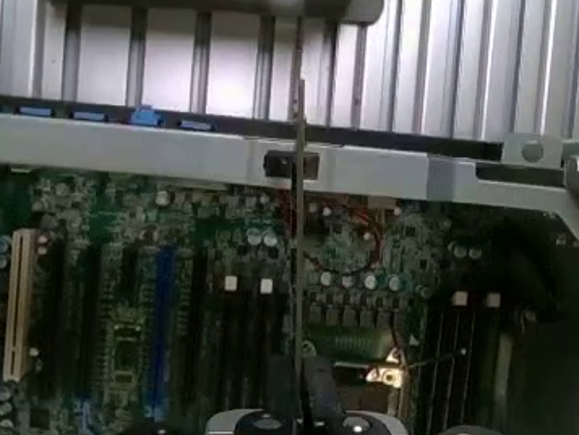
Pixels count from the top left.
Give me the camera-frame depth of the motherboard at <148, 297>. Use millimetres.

376 mm

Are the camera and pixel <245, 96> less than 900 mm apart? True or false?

true

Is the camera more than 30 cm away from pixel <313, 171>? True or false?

false

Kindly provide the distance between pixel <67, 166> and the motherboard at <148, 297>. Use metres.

0.173 m

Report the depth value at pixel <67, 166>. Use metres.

0.216 m

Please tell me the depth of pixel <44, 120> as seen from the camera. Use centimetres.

21.2 cm

